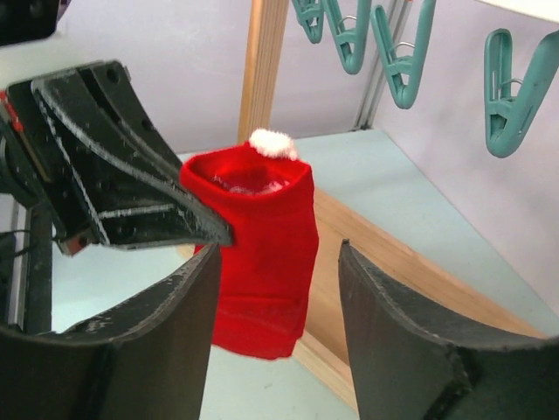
(1) Suppose the robot spins its wrist half a turn around the camera's viewing axis. Would the red Santa-face sock near (x=252, y=185) then appear right or left of the dangling teal plastic clothespin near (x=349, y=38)?
a: left
b: right
Solution: b: right
(2) Scrolling through this picture from its lower end, which of the dangling teal plastic clothespin or the white pompom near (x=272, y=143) do you come across first?
a: the dangling teal plastic clothespin
b: the white pompom
Solution: b: the white pompom
(3) Which way, left or right in the camera's view, would the dangling teal plastic clothespin move if kicked on the side turned away from the red Santa-face sock near (x=252, y=185)?
a: left
b: right
Solution: a: left
